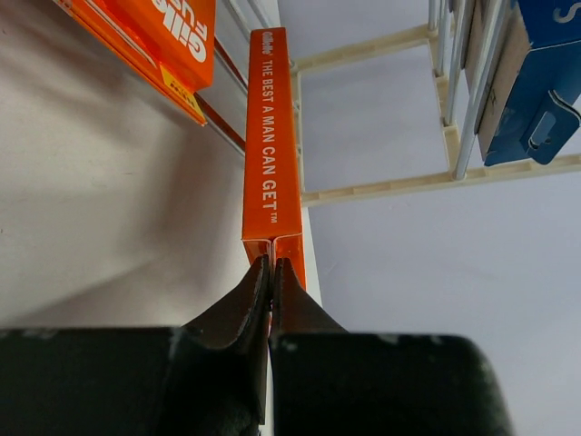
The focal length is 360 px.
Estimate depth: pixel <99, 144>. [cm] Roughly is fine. about 17 cm
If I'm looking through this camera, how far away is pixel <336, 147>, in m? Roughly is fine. about 0.57 m
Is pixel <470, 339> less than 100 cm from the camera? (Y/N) Y
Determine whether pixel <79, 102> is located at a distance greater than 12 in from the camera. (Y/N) N
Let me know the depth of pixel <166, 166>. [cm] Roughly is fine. about 22 cm
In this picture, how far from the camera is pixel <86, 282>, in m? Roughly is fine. about 0.16 m
